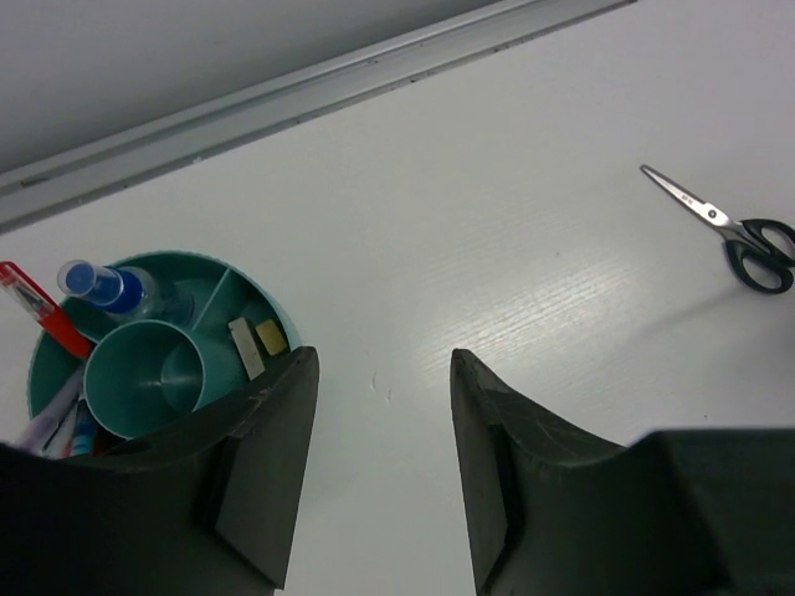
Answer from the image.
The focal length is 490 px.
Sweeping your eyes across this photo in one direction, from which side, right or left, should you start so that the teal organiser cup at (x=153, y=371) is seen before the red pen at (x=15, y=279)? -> Right.
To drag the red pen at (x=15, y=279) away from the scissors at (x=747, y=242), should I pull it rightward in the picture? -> No.
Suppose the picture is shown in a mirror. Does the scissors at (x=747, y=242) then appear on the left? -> Yes.
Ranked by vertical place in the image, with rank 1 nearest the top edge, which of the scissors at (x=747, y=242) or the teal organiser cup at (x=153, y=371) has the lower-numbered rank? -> The scissors.
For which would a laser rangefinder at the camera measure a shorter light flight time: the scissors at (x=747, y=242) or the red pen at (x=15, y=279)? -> The red pen.
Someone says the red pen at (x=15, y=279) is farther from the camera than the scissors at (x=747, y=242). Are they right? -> No.
